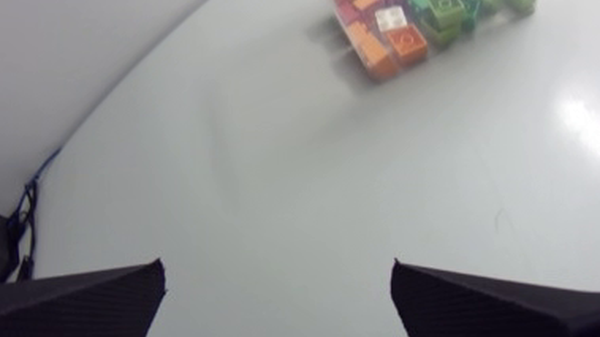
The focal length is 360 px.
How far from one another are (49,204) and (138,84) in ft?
0.914

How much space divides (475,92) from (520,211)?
4.86 inches

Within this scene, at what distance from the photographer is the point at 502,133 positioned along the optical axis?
0.290 meters

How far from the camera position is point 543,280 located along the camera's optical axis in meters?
0.229

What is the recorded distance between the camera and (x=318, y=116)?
0.376 metres

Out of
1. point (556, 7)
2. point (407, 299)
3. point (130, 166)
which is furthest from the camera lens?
point (130, 166)

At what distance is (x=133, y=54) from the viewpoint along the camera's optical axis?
576mm

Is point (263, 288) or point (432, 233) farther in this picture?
point (263, 288)

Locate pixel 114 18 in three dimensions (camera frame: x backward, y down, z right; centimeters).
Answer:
(-51.1, -25.8, -30.8)

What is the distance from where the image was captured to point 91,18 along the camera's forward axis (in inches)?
19.15

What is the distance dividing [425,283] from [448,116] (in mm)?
268

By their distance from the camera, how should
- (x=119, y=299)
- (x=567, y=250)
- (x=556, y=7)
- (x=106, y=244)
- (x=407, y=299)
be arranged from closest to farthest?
(x=119, y=299)
(x=407, y=299)
(x=567, y=250)
(x=556, y=7)
(x=106, y=244)

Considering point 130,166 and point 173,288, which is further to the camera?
point 130,166

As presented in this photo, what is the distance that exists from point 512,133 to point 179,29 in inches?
21.07

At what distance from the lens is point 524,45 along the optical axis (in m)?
0.312

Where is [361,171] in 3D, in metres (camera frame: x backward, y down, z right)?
(-0.332, 0.003, 0.058)

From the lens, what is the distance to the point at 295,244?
328mm

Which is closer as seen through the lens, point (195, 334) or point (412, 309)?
point (412, 309)

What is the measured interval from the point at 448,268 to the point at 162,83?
1.546 ft

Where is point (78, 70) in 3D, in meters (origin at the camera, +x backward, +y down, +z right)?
(-0.531, -0.178, -0.388)

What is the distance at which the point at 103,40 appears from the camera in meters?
0.525

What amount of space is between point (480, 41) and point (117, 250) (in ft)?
1.647

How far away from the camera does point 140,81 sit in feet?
1.812
